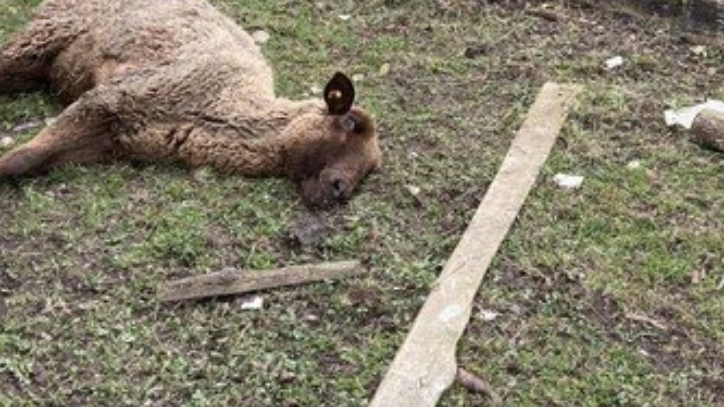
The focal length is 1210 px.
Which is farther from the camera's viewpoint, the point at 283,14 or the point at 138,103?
the point at 283,14

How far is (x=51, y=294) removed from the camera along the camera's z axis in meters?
4.35

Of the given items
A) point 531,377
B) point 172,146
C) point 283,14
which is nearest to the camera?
point 531,377

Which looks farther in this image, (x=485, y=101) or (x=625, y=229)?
(x=485, y=101)

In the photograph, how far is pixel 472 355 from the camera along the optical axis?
391 centimetres

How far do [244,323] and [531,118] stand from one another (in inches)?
66.0

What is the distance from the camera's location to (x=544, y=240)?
14.5ft

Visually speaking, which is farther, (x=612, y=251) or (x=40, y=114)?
(x=40, y=114)

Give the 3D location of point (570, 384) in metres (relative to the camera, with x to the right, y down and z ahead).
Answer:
(0.65, 0.56, 3.76)

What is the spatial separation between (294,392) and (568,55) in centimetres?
259

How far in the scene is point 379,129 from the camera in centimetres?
523

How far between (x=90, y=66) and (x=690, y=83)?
2.68m

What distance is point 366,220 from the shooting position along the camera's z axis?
15.2 ft

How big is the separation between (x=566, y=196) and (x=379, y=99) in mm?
1158

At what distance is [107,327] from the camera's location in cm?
418

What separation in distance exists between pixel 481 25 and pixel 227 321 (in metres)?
2.53

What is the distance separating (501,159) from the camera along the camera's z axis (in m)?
4.94

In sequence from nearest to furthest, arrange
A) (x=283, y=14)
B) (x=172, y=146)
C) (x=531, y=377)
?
(x=531, y=377), (x=172, y=146), (x=283, y=14)

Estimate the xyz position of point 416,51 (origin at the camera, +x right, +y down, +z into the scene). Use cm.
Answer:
(27, -74, 588)

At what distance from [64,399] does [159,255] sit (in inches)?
29.6

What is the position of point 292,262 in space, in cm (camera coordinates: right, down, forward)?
(-24, 21, 443)

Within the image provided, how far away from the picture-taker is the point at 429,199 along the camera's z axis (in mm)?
4731

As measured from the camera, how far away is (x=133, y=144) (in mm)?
5058
